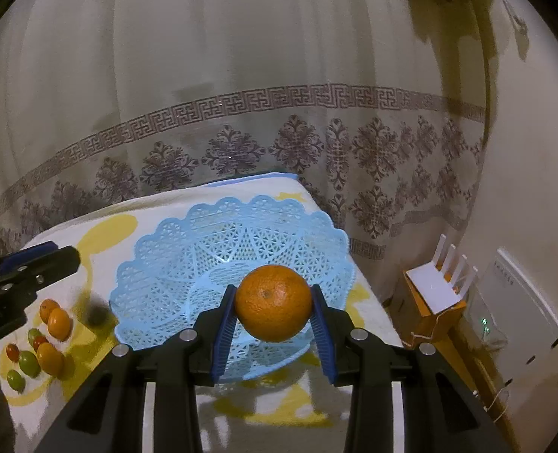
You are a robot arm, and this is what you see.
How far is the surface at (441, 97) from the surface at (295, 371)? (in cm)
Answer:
77.6 cm
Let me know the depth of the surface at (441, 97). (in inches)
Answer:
19.3 in
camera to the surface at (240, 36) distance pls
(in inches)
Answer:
14.0 in
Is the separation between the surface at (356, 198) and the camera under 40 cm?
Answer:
no
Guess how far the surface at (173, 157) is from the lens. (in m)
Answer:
0.474 m
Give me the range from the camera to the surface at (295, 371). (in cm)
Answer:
15.2 cm
